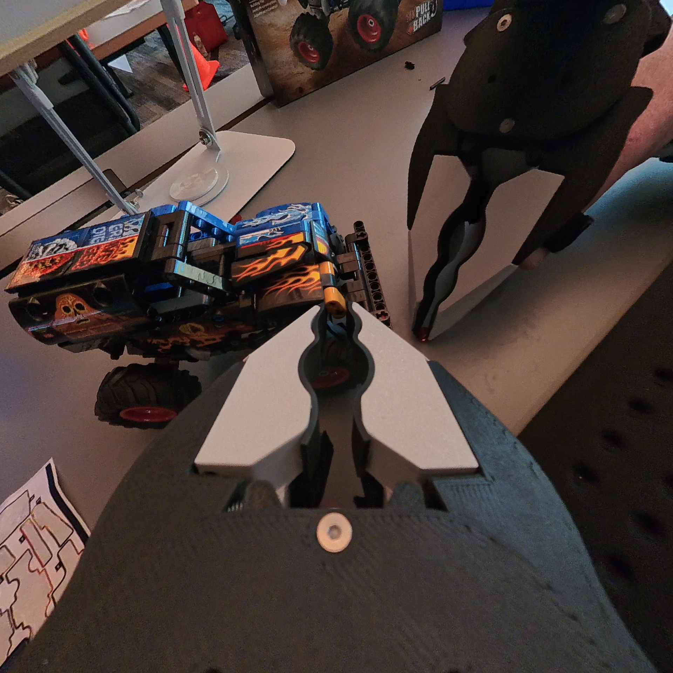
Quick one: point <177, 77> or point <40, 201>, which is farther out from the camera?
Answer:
point <177, 77>
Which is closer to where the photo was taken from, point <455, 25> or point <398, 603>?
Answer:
point <398, 603>
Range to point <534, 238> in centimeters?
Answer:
13.4
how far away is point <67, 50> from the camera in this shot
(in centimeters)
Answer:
89.6
